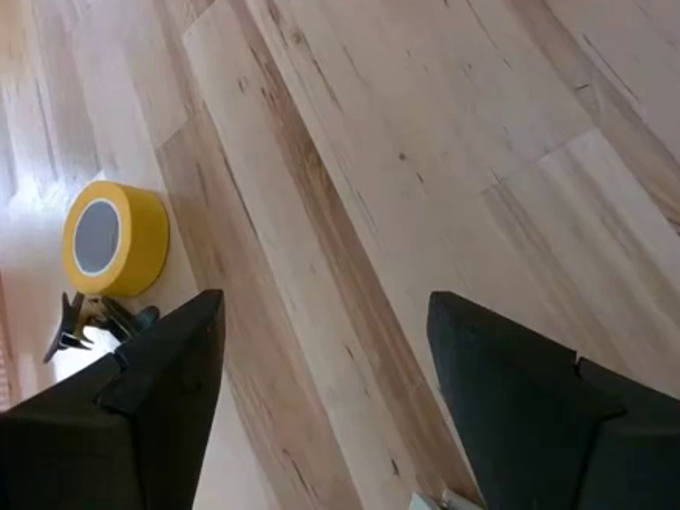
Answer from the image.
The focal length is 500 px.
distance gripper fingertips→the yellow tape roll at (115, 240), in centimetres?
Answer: 17.5
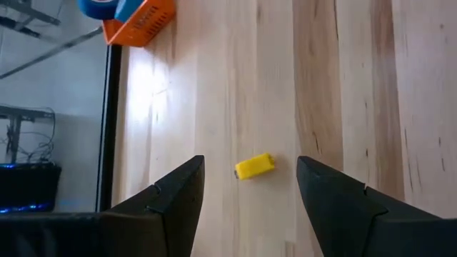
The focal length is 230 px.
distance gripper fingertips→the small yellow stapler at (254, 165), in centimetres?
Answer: 12.8
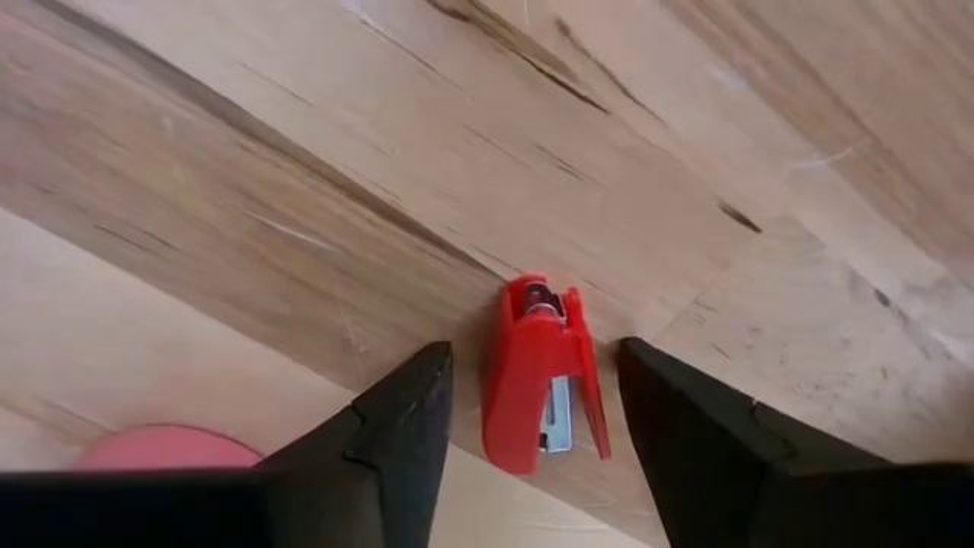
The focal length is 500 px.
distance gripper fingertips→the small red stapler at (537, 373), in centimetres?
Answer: 1.5
